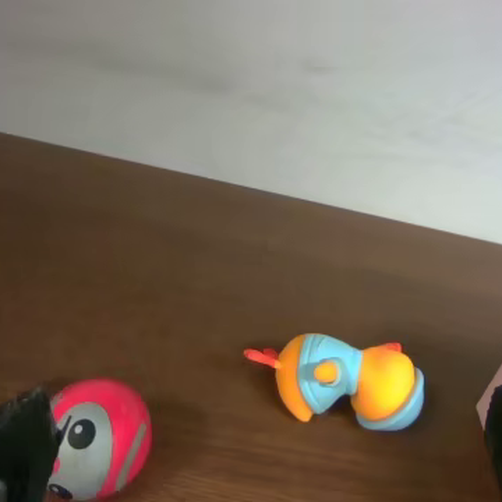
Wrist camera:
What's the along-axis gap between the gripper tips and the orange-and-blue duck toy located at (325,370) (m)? 0.150 meters
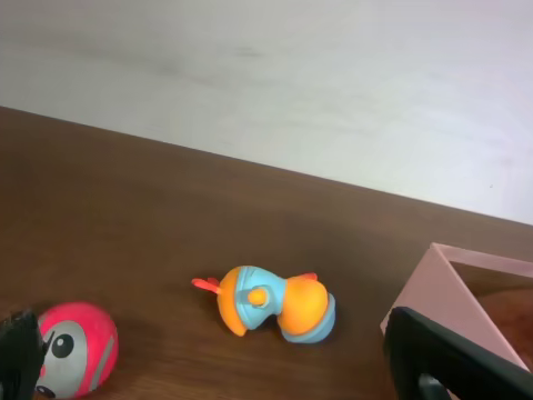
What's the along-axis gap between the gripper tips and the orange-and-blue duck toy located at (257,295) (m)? 0.150 meters
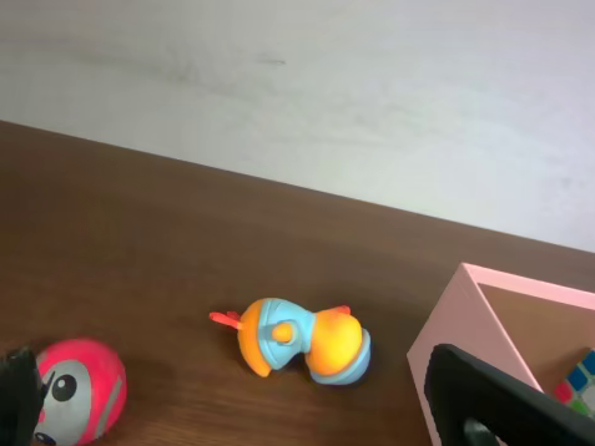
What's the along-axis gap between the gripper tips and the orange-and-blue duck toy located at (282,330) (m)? 0.150 meters
